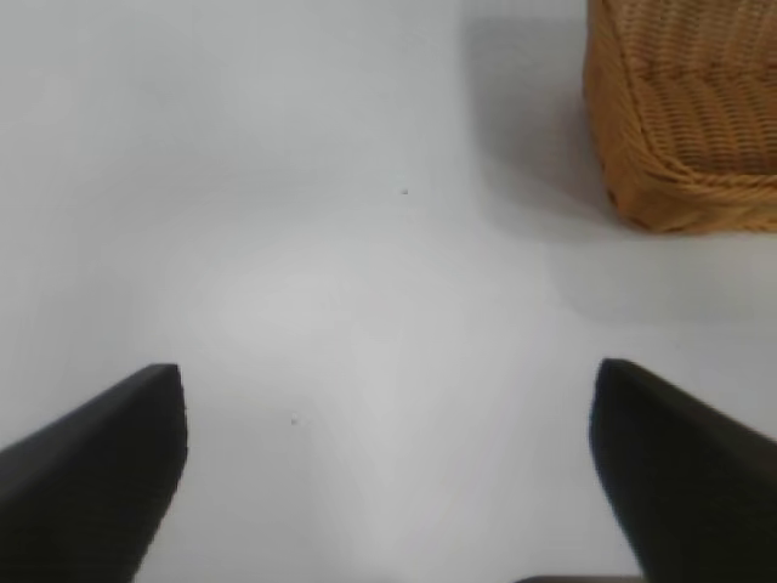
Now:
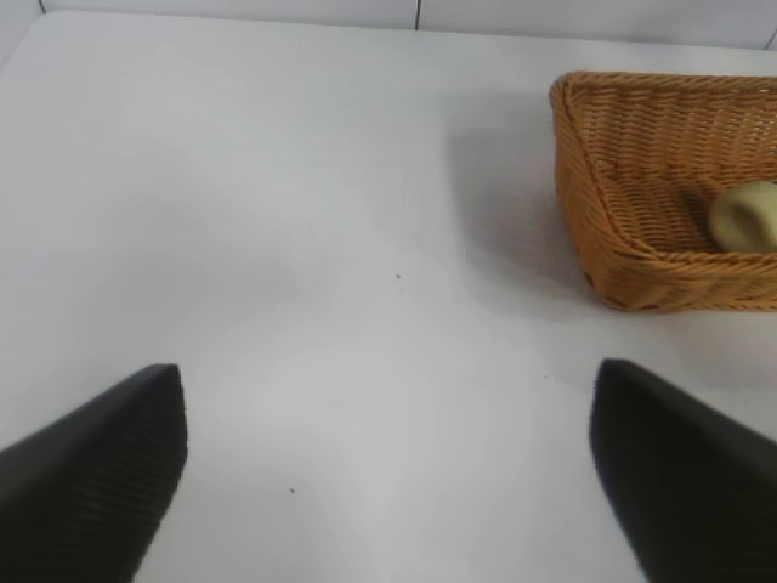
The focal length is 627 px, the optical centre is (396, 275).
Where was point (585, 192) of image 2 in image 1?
[617, 100]
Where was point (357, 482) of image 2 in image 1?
[357, 412]
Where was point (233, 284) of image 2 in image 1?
[224, 196]
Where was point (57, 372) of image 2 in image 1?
[39, 290]
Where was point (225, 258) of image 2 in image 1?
[215, 165]
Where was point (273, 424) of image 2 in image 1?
[269, 350]
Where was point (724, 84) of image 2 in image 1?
out of view
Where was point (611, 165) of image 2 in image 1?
[646, 63]
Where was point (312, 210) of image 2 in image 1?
[310, 111]
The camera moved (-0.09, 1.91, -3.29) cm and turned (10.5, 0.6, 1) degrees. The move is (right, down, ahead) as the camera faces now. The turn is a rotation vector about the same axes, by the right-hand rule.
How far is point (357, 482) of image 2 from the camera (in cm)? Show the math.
Match in image 1: (357, 412)
Lens distortion: small
With the camera's turn undone = (357, 412) rotated by (-10.5, -0.6, -1) degrees = (351, 540)
Disparity in y = 540 - 482 = 58 px
Pixels from centre = 540 - 275 = 265 px
Depth = (focal length × move down - pixels from centre × move ahead) / disparity = (627 × 1.91 - 265 × (-3.29)) / 58 = (1197.57 - (-871.85)) / 58 = 2069.42 / 58 = 35.7 cm
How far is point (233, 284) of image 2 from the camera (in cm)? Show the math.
Match in image 1: (224, 196)
Lens distortion: small
With the camera's turn undone = (224, 196) rotated by (-10.5, -0.6, -1) degrees = (218, 314)
Disparity in y = 314 - 284 = 30 px
Pixels from centre = 314 - 275 = 39 px
Depth = (focal length × move down - pixels from centre × move ahead) / disparity = (627 × 1.91 - 39 × (-3.29)) / 30 = (1197.57 - (-128.31)) / 30 = 1325.88 / 30 = 44.2 cm
